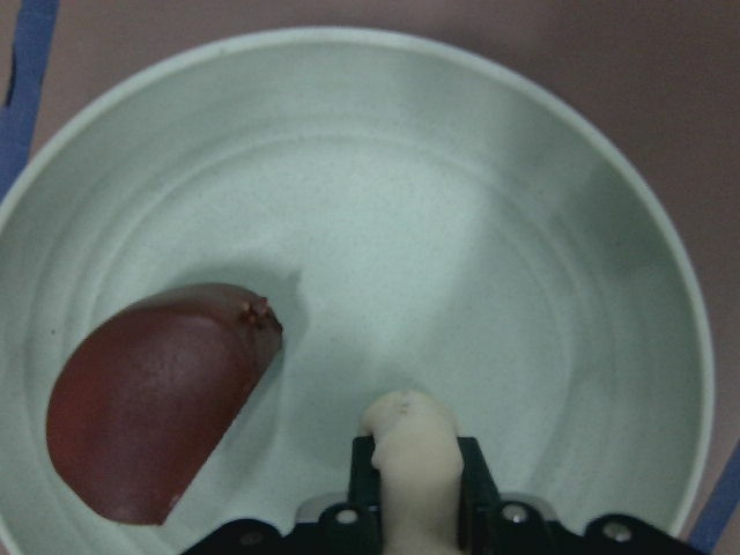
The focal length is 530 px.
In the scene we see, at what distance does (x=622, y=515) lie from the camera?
10.8cm

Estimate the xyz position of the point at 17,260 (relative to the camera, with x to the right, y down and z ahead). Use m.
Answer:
(-0.092, -0.004, 0.138)

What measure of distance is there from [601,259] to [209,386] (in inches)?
4.19

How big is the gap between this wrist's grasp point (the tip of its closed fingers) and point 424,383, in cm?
2.6

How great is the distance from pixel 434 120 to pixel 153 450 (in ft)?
0.35

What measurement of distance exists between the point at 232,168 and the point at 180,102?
23mm

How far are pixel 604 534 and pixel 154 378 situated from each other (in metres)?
0.10

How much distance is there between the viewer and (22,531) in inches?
5.94

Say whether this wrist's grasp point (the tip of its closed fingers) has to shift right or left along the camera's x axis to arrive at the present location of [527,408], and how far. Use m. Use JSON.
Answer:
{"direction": "right", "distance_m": 0.035}

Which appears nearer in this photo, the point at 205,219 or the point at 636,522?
the point at 636,522

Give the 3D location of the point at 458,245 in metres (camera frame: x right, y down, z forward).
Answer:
(0.024, -0.009, 0.153)

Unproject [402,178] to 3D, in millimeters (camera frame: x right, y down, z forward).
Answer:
(8, -27, 149)

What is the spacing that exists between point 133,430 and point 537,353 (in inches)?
4.37

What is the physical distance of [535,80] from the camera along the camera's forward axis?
0.482 ft

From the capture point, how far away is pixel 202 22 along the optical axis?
0.14 meters

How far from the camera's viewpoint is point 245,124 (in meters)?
0.14

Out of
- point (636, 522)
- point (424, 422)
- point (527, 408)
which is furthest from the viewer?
point (527, 408)

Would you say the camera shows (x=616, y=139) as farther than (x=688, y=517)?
No

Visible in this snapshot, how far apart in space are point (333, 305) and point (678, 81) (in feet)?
0.38

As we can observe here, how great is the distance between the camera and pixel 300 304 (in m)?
0.16

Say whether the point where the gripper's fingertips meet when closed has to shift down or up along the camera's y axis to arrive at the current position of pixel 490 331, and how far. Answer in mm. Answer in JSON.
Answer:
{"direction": "up", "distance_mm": 42}

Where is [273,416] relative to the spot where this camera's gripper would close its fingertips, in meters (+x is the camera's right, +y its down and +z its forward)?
(-0.043, -0.015, 0.005)

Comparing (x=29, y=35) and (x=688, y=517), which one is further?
(x=688, y=517)

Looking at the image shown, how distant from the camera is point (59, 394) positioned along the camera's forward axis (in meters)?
0.12

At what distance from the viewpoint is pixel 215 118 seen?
13.7cm

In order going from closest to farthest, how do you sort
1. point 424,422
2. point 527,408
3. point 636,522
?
point 636,522 < point 424,422 < point 527,408

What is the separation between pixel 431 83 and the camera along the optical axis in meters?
0.13
